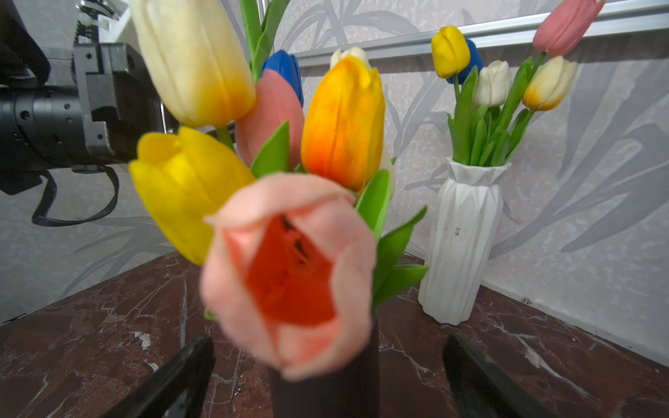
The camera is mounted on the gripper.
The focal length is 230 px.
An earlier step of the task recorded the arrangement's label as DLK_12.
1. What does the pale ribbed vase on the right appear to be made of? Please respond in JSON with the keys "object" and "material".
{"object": "vase", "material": "ceramic"}
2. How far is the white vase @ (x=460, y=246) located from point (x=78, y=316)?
64.3 cm
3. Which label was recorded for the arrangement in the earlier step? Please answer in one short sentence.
The recorded label was DLK_12.
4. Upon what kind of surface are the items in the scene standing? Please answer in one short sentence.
They are standing on a dark reddish-brown surface with a marble-like pattern of pale veins.
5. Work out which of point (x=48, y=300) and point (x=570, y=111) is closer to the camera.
Point (x=570, y=111)
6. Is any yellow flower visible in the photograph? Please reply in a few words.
Yes, yellow tulips are visible.
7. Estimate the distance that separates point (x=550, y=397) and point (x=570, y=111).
35.7 cm
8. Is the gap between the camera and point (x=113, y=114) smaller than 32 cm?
Yes
